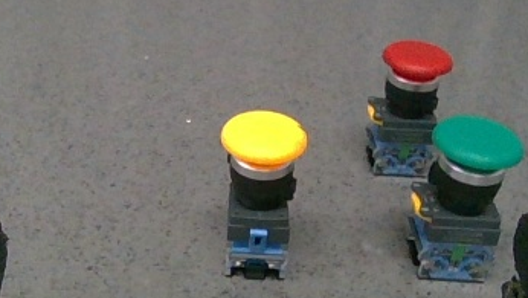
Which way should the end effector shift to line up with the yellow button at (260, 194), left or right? Right
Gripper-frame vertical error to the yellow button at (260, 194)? Down 4.2 inches
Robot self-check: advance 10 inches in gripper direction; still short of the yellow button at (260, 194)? Nope
